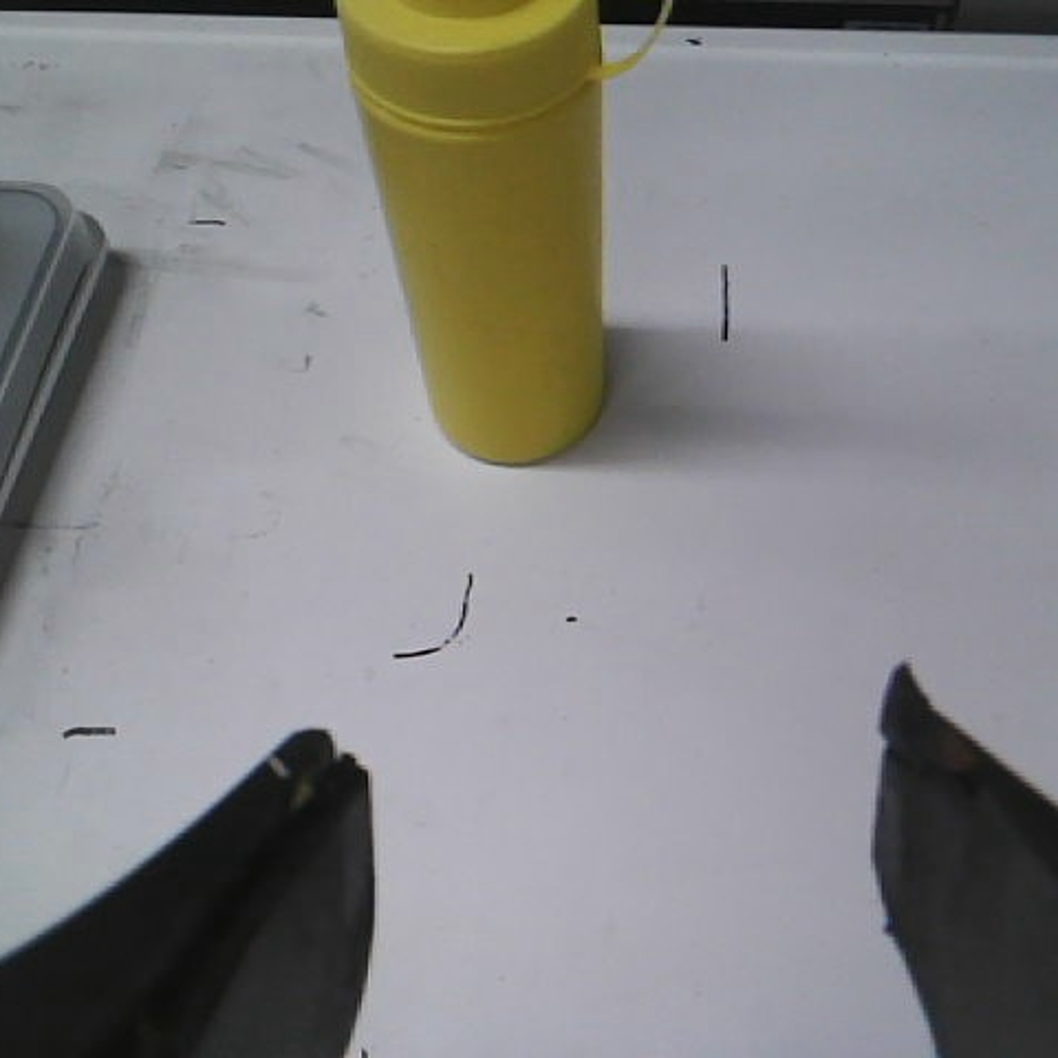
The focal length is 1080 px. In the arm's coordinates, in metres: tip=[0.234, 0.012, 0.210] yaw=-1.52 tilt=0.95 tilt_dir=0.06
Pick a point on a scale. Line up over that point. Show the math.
Scale: pixel (1, 263)
Where the gripper would land: (635, 1057)
Error right in the picture ~ -0.212 m
Error up in the picture ~ 0.244 m
Picture right, in the arm's axes = (cos(yaw), sin(yaw)) = (cos(-1.52), sin(-1.52)) = (0.051, -0.999)
Picture up, in the arm's axes = (-sin(yaw), cos(yaw)) = (0.999, 0.051)
Move = error right * picture right + error up * picture up = -0.212 * (0.051, -0.999) + 0.244 * (0.999, 0.051) = (0.233, 0.224) m
New position = tip + move = (0.234, 0.012) + (0.233, 0.224) = (0.467, 0.236) m
Length of the move = sqrt(0.233**2 + 0.224**2) = 0.323 m
Lined up before moving (within 0.02 m)? 0.323 >= 0.02, so no
